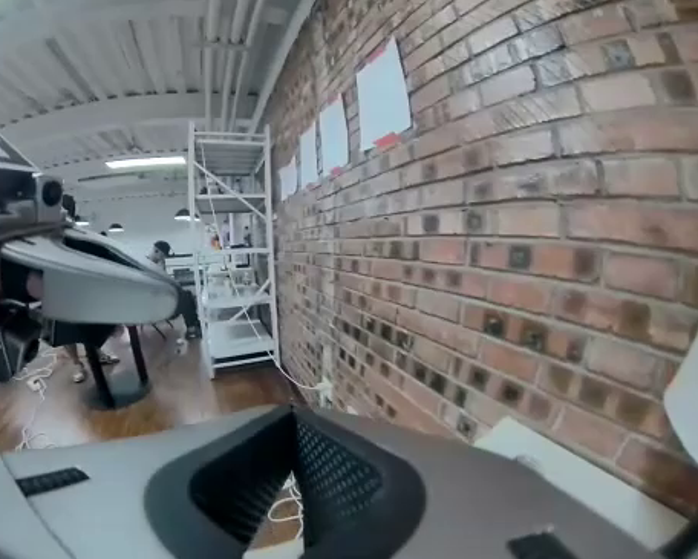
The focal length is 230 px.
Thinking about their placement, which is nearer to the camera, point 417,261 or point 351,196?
point 417,261

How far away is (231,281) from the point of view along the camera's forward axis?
5.361 ft

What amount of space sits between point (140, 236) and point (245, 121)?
2.974m

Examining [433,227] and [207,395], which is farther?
[207,395]

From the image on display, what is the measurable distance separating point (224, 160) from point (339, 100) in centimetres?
150.5

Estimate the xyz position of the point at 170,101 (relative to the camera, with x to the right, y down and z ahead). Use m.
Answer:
(-1.933, -2.146, 1.793)

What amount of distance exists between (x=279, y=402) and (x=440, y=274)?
1327 mm

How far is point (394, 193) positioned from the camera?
0.616 m

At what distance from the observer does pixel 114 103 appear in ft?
4.635

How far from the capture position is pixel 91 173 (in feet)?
7.440

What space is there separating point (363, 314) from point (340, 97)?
0.803m

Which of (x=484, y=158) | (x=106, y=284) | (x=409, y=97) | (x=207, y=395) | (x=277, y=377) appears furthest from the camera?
(x=277, y=377)

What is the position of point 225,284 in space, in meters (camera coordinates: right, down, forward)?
(-0.951, 0.032, 1.623)

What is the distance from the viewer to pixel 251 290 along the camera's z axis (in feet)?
5.898

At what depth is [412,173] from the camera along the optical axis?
55.2 cm

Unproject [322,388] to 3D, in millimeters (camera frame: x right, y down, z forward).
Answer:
(-111, 509, 1017)

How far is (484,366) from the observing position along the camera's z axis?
428 mm

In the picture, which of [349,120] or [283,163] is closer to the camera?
[349,120]

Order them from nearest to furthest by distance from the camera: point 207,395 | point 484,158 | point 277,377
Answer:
point 484,158, point 207,395, point 277,377

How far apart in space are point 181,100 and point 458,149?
3.143 meters

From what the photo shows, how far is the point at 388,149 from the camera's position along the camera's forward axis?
0.608m

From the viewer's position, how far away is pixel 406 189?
577 mm

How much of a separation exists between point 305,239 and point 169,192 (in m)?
3.955
